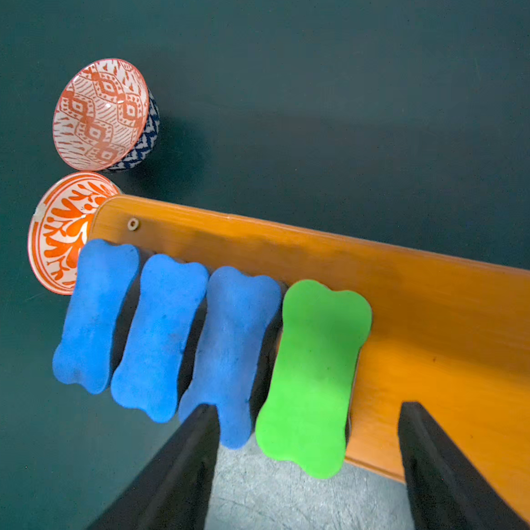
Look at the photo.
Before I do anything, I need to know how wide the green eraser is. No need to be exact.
35 millimetres.

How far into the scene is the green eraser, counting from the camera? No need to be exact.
133 millimetres.

